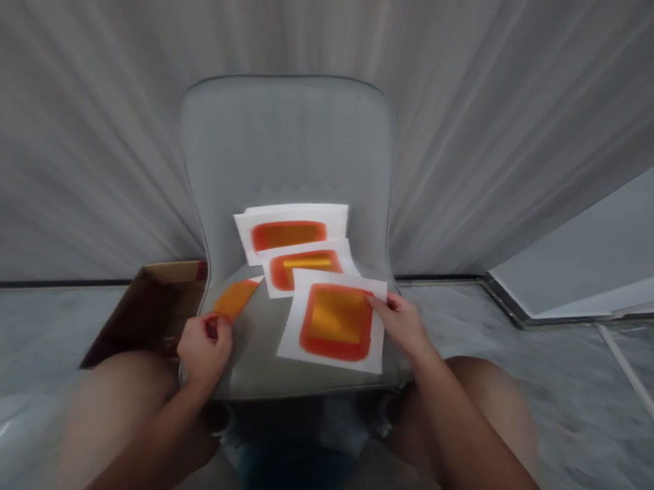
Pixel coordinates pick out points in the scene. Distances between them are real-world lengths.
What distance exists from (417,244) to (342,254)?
42.8cm

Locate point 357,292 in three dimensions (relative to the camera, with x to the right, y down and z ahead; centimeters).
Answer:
(5.7, 12.2, 41.5)

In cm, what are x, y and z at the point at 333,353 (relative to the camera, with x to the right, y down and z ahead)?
(1.2, 26.2, 39.2)

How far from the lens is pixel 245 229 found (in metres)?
0.469

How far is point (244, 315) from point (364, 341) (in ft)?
0.803

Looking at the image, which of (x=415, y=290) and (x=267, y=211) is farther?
(x=415, y=290)

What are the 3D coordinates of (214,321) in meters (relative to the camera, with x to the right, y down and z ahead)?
(-0.213, 0.190, 0.385)

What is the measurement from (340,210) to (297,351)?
38.3cm

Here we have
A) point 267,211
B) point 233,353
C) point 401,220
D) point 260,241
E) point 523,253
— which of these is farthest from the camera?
point 523,253

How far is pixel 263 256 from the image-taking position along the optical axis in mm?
532

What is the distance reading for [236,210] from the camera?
44.1 cm

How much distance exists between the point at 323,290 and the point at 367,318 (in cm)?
10.6

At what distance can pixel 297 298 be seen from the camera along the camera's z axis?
0.454m

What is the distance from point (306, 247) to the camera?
0.532 metres

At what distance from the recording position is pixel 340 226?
504 mm

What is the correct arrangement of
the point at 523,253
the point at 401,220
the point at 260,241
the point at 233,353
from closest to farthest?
the point at 233,353, the point at 260,241, the point at 401,220, the point at 523,253

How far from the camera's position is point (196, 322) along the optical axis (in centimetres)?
35.6

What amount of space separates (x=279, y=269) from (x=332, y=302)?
0.614 feet

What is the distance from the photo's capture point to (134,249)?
2.435 ft

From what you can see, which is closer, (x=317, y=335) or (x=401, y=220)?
(x=317, y=335)

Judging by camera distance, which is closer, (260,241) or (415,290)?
(260,241)

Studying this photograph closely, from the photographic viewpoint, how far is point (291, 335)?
0.411 m

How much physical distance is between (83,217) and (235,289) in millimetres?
609
